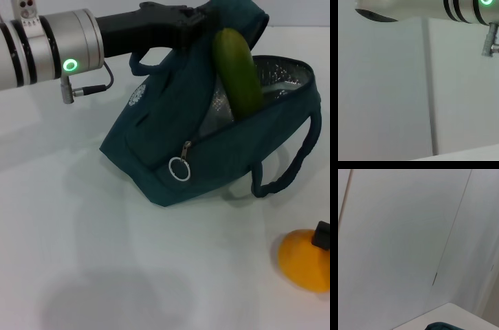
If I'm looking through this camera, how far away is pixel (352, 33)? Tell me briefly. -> About 1.40 m.
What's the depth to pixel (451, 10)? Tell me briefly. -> 0.46 m, roughly.
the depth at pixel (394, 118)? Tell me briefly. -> Close to 1.47 m.
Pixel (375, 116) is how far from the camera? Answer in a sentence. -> That's 1.46 m.
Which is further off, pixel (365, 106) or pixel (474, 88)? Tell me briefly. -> Pixel (365, 106), by depth.
